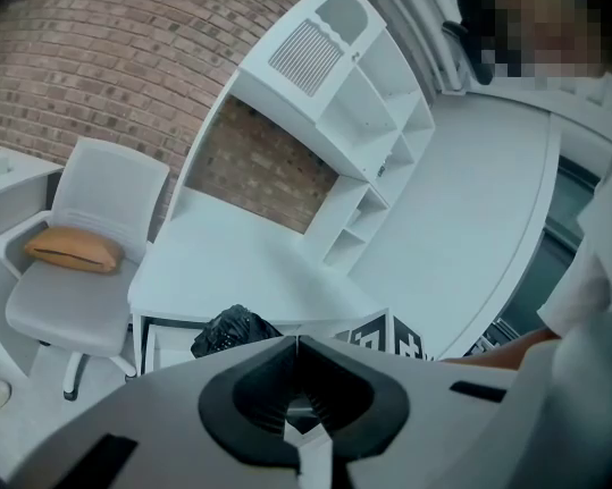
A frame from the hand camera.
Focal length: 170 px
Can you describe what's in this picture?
A tilted wide-angle view past a dark gripper shows a white desk with shelves against a brick wall, an office chair with a cushion, and part of a person on the right.
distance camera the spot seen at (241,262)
498 mm
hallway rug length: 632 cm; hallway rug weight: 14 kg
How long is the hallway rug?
The hallway rug is 632 cm long.
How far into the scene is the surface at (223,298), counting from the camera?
326 mm
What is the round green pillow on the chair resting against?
The pillow is orange and oblong, not round and green.
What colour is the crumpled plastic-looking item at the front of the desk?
Black.
